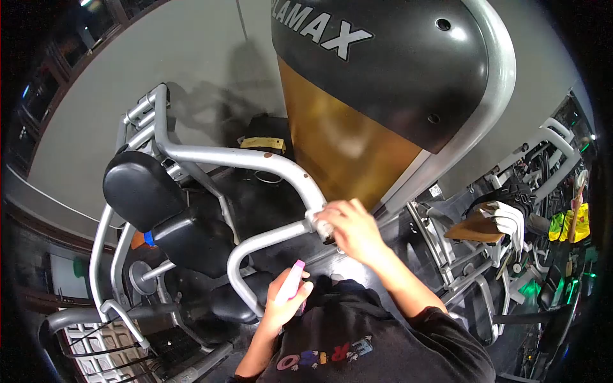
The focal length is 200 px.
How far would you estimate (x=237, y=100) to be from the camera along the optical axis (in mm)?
1070

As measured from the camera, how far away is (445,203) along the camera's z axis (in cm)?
150.7

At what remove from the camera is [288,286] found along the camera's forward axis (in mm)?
316

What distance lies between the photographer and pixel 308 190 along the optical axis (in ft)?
1.469

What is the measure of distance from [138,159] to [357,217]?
0.637 m

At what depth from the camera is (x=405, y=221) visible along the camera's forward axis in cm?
144.3

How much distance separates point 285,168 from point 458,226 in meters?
0.824

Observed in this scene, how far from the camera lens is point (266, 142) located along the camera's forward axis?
1.124 metres

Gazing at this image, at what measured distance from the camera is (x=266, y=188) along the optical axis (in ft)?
5.287

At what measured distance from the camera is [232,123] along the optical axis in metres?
1.216

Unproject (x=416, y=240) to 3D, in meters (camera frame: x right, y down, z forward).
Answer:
(0.928, 0.326, 1.414)

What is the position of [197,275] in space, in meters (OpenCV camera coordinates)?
(-0.888, 0.615, 1.371)

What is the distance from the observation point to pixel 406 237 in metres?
1.444

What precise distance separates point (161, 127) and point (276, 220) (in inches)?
48.16

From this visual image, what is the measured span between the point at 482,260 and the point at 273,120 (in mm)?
2172

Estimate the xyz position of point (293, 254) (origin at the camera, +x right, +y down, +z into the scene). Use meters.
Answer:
(-0.077, 0.381, 1.373)
